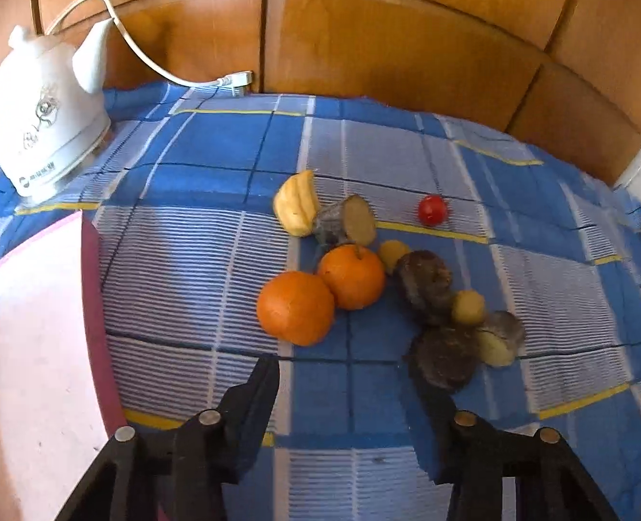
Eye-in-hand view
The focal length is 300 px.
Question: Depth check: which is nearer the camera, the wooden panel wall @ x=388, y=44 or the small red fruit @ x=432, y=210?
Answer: It looks like the small red fruit is nearer.

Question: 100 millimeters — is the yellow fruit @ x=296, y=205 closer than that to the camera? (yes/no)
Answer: no

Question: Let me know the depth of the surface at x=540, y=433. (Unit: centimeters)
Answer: About 5.4 centimeters from the camera.

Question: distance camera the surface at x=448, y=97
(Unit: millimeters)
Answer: 358 millimeters.

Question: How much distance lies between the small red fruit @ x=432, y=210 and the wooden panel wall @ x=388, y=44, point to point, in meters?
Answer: Close to 0.254 meters.

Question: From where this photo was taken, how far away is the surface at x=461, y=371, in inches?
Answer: That's 5.8 inches.

